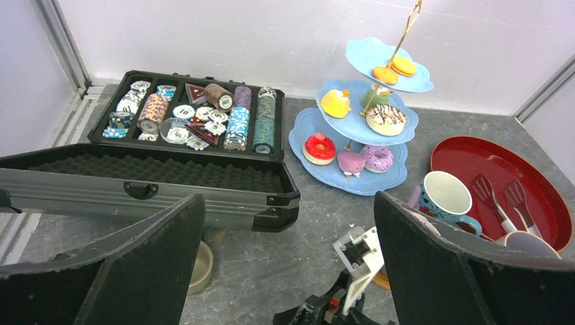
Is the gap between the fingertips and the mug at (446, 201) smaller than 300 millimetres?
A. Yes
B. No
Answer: B
